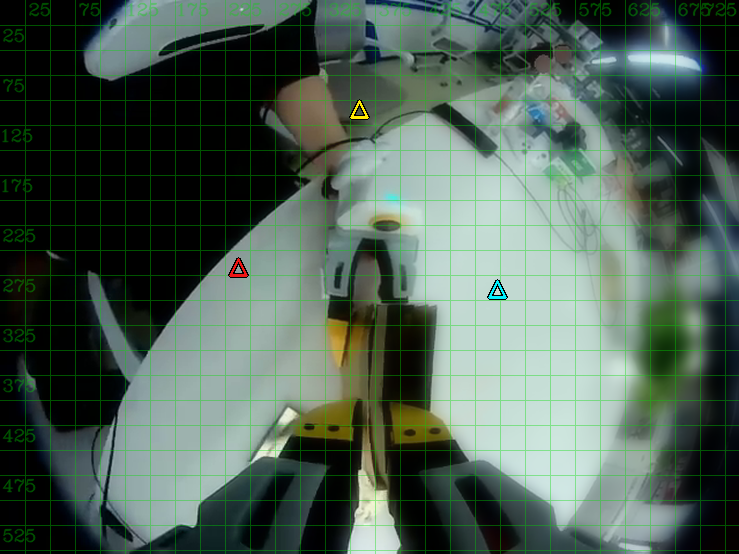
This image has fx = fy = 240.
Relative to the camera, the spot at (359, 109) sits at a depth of 108 cm.
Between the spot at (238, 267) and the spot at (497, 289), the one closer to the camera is the spot at (238, 267).
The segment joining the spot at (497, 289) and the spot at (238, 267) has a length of 37 cm.
